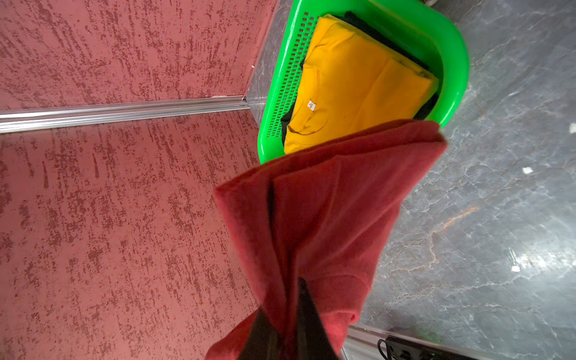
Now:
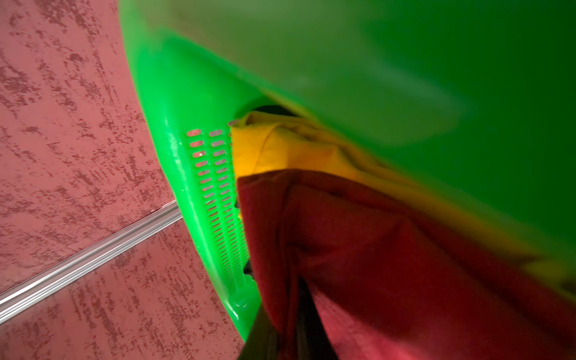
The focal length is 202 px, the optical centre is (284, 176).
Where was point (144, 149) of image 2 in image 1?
[227, 42]
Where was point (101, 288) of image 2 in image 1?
[166, 130]
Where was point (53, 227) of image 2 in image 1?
[159, 70]
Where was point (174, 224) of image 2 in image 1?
[216, 113]
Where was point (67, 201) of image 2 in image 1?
[175, 55]
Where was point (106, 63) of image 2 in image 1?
out of view
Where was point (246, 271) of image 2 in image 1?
[280, 123]
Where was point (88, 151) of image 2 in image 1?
[203, 25]
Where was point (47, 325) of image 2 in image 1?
[133, 136]
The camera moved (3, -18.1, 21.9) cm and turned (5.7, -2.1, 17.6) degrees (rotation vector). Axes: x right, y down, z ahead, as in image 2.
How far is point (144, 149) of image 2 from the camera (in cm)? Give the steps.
Same point in image 1: (227, 42)
Lens distortion: small, but non-square pixels can throw off triangulation
Depth ≈ 36.3 cm
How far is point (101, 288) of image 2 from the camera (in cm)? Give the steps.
Same point in image 1: (166, 130)
Lens distortion: small, but non-square pixels can throw off triangulation
Depth ≈ 43.1 cm
